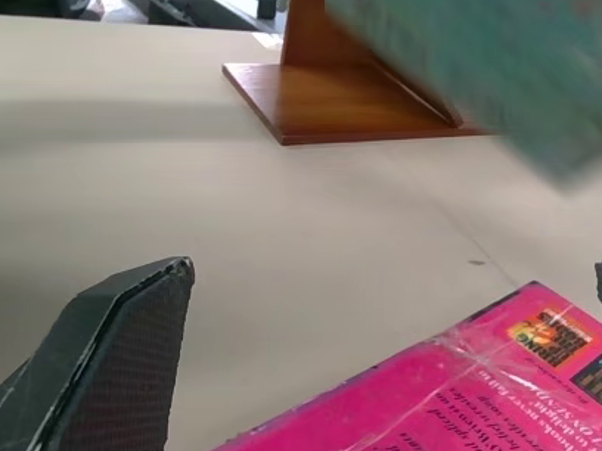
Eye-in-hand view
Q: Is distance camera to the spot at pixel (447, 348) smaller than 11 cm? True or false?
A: false
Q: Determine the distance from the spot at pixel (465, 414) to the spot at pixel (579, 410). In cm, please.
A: 5.4 cm
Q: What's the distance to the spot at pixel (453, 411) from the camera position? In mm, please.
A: 243 mm
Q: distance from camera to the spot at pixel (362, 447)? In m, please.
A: 0.224 m
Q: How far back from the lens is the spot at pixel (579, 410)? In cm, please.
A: 25.1 cm
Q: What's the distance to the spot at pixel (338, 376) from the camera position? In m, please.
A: 0.287 m
